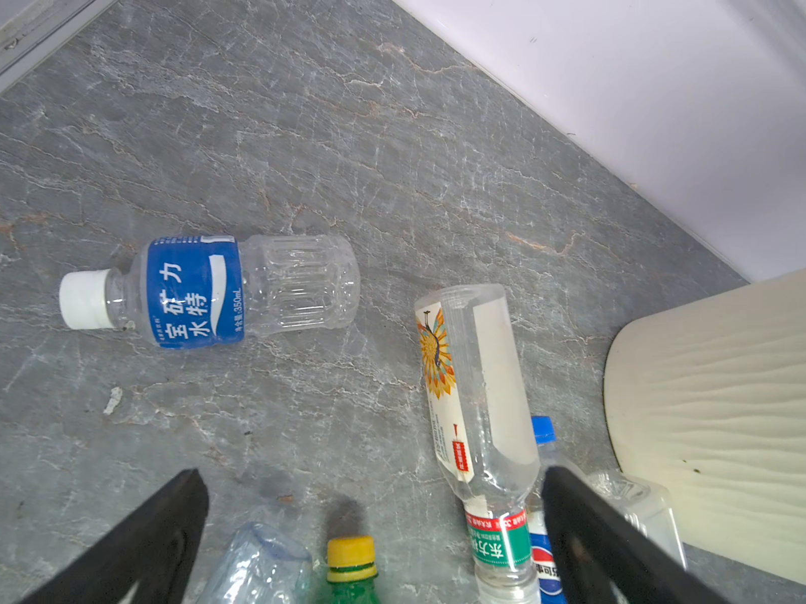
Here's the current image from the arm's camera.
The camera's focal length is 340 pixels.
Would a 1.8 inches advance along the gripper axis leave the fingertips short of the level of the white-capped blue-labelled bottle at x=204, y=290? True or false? True.
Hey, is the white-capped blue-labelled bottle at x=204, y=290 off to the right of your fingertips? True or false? False.
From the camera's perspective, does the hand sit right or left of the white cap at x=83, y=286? Right.
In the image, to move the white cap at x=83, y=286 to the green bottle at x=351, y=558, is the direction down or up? Down.
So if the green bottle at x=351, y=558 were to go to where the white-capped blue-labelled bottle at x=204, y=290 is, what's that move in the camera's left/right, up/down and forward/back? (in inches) Left by 3.1 inches, up by 6.0 inches, back by 0.8 inches.
